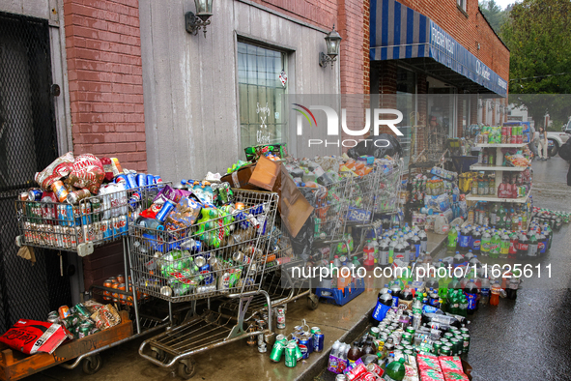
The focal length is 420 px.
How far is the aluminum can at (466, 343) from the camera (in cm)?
407.4
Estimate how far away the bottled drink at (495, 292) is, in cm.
531.6
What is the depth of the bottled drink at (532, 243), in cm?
687.5
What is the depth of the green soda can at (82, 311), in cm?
360.4
